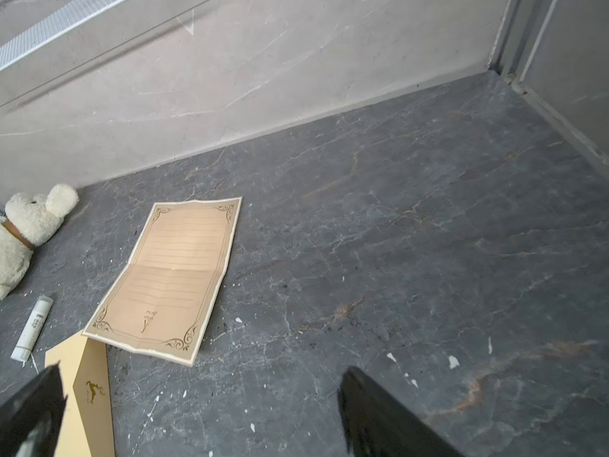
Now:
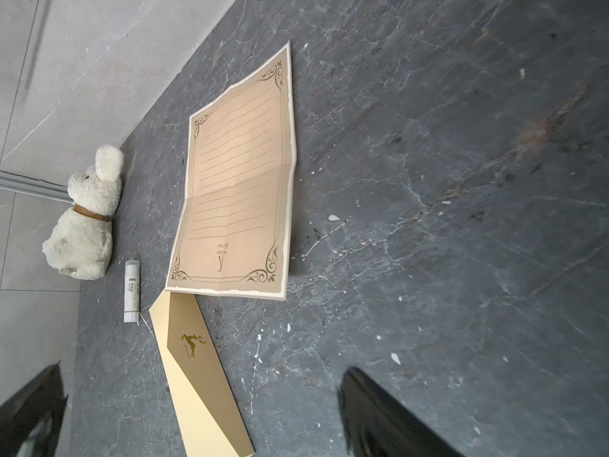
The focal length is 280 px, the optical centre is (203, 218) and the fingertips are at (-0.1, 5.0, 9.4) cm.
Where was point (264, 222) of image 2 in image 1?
[191, 305]
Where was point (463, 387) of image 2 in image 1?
[285, 450]
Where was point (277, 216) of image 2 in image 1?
[202, 304]
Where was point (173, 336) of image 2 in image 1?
[80, 379]
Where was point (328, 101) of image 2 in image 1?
[254, 245]
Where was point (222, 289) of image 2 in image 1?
[139, 347]
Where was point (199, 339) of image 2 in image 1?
[100, 390]
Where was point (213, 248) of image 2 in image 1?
[142, 312]
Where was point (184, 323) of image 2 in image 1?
[91, 371]
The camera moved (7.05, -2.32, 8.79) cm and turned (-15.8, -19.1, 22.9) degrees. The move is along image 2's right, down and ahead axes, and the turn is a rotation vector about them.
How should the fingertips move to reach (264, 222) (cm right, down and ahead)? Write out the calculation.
Match in image 1: (191, 305)
Lens distortion: small
Corrected for the turn = (191, 305) rotated by (15.8, 19.1, -22.9) degrees = (304, 208)
Parallax in x = 304 - 264 = 40 px
Pixels from centre = 304 - 203 = 101 px
Depth = (focal length * move right - pixels from centre * move ahead) / parallax = (280 * 7.05 - 101 * 8.79) / 40 = (1974 - 887.79) / 40 = 1086.21 / 40 = 27.2 cm
Right of the camera = (x - centre x) * depth / focal length = (264 - 203) * 27.2 / 280 = 5.9 cm
Down from the camera = (y - centre y) * depth / focal length = (222 - 218) * 27.2 / 280 = 0.4 cm
From the fingertips = (right, down, depth) - fingertips = (5.9, 0.4, 27.2) - (-0.1, 5.0, 9.4) = (6.0, -4.6, 17.8) cm
Between the fingers? no
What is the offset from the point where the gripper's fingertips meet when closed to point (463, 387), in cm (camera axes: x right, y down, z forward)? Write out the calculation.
Match in image 1: (285, 450)
Lens distortion: small, but non-square pixels can throw off triangulation
Depth ≈ 16.5 cm
Right of the camera ≈ 15.4 cm
Down from the camera ≈ 9.3 cm
From the fingertips = (right, down, depth) - fingertips = (15.4, 9.3, 16.5) - (-0.1, 5.0, 9.4) = (15.5, 4.3, 7.1) cm
Between the fingers? no
